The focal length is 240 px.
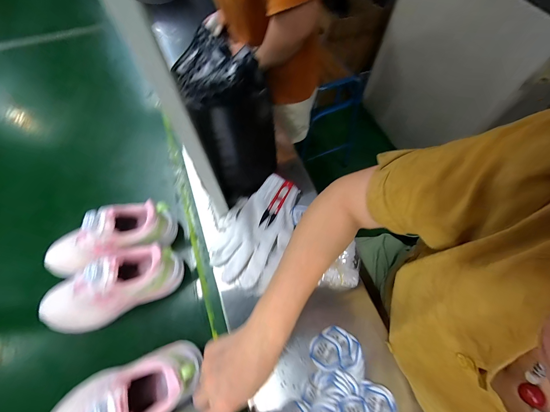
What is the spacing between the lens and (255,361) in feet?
0.895

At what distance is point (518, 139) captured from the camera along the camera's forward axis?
166 mm

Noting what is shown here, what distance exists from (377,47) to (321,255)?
1.469 meters

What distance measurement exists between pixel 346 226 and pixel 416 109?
60.50 inches

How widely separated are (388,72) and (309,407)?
149.9cm

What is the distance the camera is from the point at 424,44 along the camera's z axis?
1.145 m

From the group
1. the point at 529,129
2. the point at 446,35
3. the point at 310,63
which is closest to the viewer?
the point at 529,129

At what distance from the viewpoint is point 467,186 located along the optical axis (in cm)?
19.8

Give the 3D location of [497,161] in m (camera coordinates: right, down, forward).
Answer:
(0.161, -0.032, 0.175)

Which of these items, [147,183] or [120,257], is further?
[147,183]

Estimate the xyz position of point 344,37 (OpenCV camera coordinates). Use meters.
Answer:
(0.369, -0.899, 1.289)

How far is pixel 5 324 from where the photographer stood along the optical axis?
1.374 feet

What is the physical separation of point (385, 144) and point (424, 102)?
0.338 metres

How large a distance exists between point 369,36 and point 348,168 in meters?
0.712

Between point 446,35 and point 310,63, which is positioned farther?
point 446,35

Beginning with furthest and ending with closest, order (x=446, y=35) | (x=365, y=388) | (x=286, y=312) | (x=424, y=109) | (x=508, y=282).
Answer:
(x=424, y=109)
(x=446, y=35)
(x=365, y=388)
(x=286, y=312)
(x=508, y=282)

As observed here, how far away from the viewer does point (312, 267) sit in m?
0.310

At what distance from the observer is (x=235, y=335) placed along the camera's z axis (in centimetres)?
29.5

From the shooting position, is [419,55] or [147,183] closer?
[147,183]

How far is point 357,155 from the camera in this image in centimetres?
126.8

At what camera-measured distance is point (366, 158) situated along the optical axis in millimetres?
1277

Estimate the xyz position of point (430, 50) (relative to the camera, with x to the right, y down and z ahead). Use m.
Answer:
(0.752, -0.752, 1.171)

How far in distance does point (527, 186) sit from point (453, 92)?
63.20 inches
